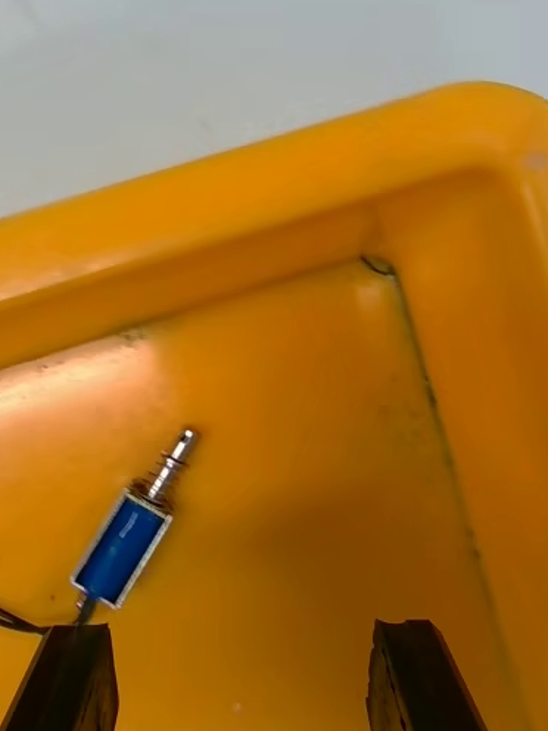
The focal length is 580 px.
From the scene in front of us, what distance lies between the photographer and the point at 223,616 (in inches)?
6.68

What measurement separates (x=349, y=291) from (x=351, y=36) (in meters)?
0.076

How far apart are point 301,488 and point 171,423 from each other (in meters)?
0.043

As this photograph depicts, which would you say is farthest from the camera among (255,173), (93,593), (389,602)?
(389,602)

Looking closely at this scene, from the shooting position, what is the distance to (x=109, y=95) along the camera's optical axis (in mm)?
167

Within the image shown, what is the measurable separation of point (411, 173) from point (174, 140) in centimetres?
8.8

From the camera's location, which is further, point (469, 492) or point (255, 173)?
point (469, 492)

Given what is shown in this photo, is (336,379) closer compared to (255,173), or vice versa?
(255,173)

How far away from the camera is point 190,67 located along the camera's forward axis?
169 mm

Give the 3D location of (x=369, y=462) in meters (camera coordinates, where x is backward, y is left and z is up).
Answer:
(-0.173, -0.028, -0.029)

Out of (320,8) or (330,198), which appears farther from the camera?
(320,8)

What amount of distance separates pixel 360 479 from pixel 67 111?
0.138 metres

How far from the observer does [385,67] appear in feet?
0.572

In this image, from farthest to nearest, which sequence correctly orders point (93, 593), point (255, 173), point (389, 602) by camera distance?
point (389, 602) → point (93, 593) → point (255, 173)

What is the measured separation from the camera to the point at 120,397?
0.546 feet

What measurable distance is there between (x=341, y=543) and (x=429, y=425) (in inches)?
1.73

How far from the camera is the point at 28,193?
0.164 metres

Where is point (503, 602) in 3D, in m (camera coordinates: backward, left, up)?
(-0.173, -0.068, -0.070)

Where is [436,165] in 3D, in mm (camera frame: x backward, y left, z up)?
(-107, -30, 36)

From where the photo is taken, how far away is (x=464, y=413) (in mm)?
162

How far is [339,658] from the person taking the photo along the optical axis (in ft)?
0.567

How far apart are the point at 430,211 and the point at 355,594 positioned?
11.1 centimetres

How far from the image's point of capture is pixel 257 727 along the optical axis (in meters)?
0.171
